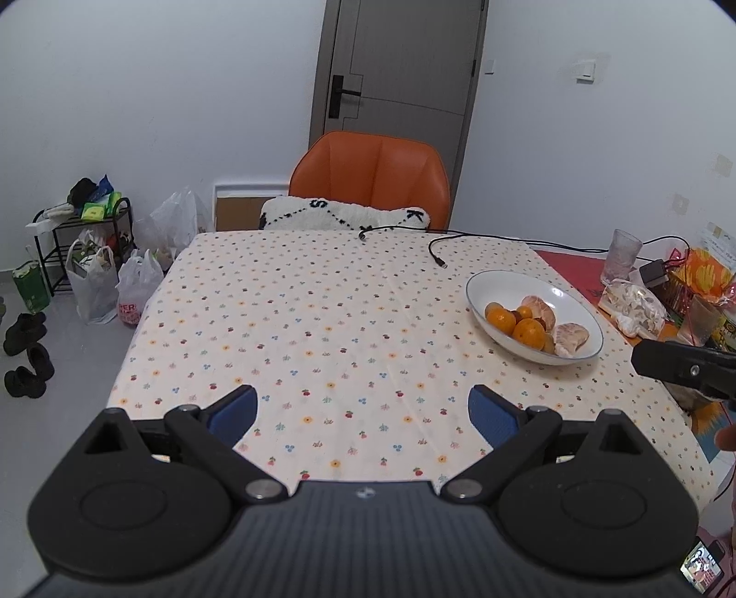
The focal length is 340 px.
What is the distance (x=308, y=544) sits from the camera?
0.147 ft

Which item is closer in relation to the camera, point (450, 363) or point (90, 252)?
point (450, 363)

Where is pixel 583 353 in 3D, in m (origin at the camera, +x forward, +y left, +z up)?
(0.374, -0.280, -0.058)

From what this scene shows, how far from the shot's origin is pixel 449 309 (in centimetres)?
45.3

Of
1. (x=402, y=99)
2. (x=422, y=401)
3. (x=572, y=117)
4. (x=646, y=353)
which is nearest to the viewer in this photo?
(x=646, y=353)

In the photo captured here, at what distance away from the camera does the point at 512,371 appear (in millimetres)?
363

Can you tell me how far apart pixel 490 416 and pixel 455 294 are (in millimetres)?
388

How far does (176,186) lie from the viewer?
1.526 meters

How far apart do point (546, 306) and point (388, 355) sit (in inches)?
10.03

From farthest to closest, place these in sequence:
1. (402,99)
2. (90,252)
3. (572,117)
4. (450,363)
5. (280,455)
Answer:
(402,99), (90,252), (572,117), (450,363), (280,455)

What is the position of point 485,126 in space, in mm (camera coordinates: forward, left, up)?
(1543, -630, 952)

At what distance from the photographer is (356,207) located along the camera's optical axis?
0.929 meters

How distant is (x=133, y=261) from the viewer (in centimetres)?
124.4

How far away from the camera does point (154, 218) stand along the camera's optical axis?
1333 mm

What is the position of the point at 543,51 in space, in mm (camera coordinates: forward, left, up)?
(1017, -769, 1109)

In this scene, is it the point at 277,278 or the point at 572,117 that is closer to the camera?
the point at 277,278

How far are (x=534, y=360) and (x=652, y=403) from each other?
207 millimetres

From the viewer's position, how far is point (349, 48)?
1332 mm

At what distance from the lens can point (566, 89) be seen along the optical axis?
96.4 cm

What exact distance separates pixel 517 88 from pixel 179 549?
5.818ft

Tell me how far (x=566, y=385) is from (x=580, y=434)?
0.326 m

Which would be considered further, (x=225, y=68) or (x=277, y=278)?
(x=225, y=68)

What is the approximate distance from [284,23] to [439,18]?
0.809 m
